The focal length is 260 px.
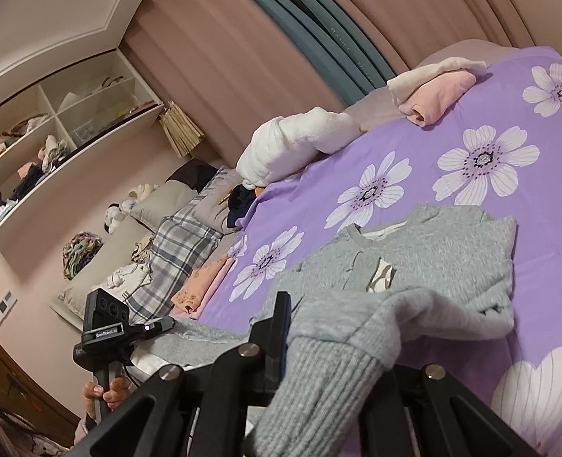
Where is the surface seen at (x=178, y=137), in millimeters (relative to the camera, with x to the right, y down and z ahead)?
(-823, -717, 1853)

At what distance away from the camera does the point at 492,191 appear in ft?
0.96

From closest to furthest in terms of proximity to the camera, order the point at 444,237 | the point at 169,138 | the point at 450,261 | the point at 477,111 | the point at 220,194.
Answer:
the point at 450,261, the point at 444,237, the point at 477,111, the point at 220,194, the point at 169,138

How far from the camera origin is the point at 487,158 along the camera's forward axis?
347mm

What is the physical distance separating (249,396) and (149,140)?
2.23 m

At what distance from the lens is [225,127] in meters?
1.82

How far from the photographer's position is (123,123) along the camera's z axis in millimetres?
1494

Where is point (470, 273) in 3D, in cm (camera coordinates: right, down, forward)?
(19.9, 4.7, 21.7)

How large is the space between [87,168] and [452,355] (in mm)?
2097

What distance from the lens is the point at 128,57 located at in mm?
1627

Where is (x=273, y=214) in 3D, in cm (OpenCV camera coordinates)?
(-2.7, -4.8, 90.8)

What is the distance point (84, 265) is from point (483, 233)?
1.65 m

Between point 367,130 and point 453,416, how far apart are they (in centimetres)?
89.2

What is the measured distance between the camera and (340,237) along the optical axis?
1.660ft

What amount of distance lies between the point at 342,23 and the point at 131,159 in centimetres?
171.7

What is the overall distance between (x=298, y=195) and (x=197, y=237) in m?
0.64

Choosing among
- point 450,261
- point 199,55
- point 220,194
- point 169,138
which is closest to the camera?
point 450,261

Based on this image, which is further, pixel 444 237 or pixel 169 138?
pixel 169 138

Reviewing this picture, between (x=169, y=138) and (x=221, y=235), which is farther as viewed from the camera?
(x=169, y=138)

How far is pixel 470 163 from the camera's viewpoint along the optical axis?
377 mm

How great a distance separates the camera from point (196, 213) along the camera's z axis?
1.34 m

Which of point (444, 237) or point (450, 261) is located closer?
point (450, 261)

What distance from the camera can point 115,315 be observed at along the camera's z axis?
0.33 m
